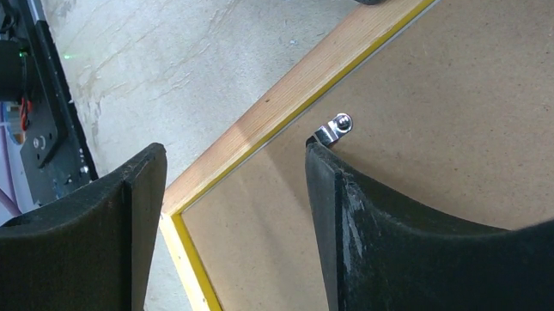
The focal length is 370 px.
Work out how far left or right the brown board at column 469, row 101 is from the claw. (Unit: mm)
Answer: Right: 74mm
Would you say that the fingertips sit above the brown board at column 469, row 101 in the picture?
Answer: No
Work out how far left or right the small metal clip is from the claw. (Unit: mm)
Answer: Right: 40mm
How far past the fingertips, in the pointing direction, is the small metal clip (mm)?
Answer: 5mm
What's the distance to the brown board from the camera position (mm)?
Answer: 116mm
